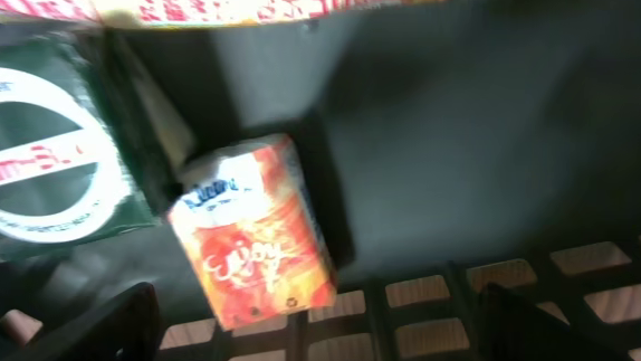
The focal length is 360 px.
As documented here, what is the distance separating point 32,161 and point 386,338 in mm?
138

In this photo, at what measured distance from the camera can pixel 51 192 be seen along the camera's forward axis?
11.0 centimetres

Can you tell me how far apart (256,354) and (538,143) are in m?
0.150

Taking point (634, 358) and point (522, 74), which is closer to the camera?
point (634, 358)

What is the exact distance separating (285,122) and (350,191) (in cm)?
4.2

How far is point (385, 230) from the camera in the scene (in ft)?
0.561

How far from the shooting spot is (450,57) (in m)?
0.141

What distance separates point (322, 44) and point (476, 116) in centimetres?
7.0

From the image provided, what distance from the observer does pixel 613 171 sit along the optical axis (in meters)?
0.159

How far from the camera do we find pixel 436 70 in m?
0.143

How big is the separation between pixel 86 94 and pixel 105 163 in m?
0.021

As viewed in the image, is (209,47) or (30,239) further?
(209,47)

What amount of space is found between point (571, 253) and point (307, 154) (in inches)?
4.85

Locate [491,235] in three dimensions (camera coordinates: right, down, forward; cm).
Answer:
(7.9, 2.5, 16.9)

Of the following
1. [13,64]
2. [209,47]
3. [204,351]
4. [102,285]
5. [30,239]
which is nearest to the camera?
[13,64]

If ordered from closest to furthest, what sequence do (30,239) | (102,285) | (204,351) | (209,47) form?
1. (30,239)
2. (209,47)
3. (204,351)
4. (102,285)

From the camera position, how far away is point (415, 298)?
159 mm

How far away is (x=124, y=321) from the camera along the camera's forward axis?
0.082 metres

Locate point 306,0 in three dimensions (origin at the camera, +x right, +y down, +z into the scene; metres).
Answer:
(-0.004, -0.052, 0.104)

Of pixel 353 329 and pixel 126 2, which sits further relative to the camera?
pixel 353 329

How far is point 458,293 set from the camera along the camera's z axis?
0.156 metres

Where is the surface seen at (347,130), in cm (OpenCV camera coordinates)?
(1.1, -2.1, 15.3)

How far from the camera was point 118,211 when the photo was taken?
113 mm
